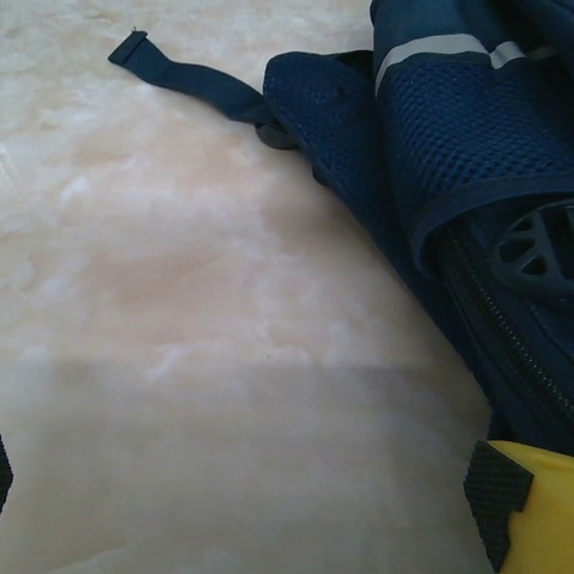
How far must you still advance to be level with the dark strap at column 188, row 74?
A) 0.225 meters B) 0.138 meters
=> A
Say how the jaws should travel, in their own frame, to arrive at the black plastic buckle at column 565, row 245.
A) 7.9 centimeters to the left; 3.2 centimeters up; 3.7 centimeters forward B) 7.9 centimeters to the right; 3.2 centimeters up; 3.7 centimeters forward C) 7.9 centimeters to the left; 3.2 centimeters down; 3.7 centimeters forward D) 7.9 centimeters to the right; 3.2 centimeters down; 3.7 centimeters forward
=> B
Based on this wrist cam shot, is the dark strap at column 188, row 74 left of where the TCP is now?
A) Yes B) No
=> A
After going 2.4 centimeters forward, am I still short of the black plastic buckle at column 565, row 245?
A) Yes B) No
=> A
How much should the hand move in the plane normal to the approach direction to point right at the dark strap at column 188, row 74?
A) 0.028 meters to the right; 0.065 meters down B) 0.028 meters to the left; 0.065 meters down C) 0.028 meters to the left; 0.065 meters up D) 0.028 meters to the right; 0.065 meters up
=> C
